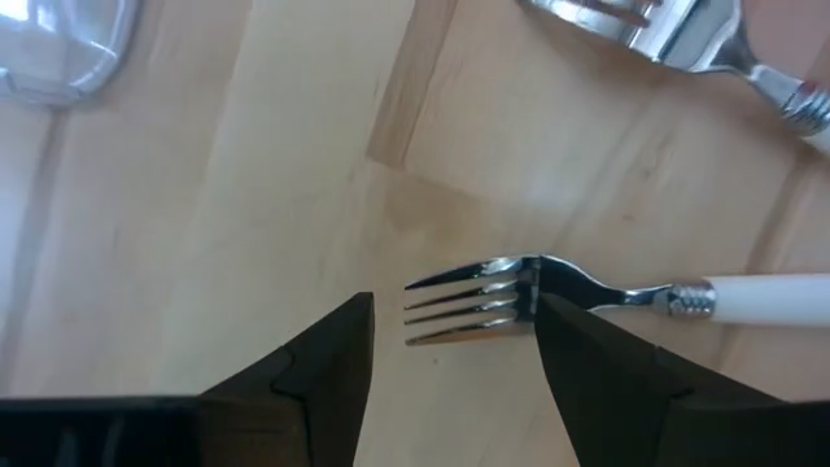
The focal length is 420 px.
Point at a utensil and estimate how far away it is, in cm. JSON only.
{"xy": [684, 33], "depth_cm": 10.3}
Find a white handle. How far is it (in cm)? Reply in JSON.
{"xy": [770, 300], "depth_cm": 11.6}
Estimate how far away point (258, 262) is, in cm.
12.8
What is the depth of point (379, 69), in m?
0.119
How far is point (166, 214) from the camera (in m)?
0.127
